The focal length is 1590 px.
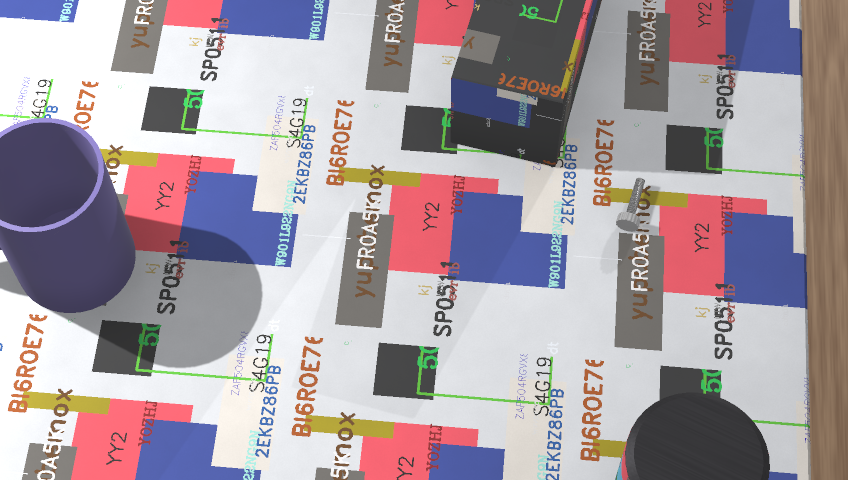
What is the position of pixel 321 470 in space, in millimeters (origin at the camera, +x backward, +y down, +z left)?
(-926, 134, 60)

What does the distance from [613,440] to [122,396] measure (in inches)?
11.51

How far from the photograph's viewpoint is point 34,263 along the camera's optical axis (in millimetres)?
914

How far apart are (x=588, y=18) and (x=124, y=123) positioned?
30.8cm

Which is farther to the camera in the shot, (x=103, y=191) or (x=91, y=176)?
(x=91, y=176)

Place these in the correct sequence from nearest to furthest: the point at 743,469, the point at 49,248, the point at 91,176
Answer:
the point at 743,469, the point at 49,248, the point at 91,176

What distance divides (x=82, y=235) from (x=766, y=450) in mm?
395

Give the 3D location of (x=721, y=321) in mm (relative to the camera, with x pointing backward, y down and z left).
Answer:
(-967, 50, -181)

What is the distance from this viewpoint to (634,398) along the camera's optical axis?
0.945m

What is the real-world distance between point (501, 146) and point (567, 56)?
8.1 centimetres

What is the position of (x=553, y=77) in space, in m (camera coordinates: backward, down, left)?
(-0.957, -0.098, -0.078)

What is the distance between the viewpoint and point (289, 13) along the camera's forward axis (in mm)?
1075

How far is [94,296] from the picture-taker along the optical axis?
96.2cm

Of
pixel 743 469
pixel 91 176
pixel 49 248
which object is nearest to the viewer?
pixel 743 469

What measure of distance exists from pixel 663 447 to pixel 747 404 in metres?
0.146

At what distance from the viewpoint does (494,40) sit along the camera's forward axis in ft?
3.182

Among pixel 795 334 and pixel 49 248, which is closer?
pixel 49 248

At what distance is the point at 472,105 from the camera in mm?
980

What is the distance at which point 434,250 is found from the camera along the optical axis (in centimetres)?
99.1

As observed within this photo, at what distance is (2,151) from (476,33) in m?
0.291

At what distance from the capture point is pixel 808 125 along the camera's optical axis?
1.988m

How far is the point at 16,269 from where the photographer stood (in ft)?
3.081
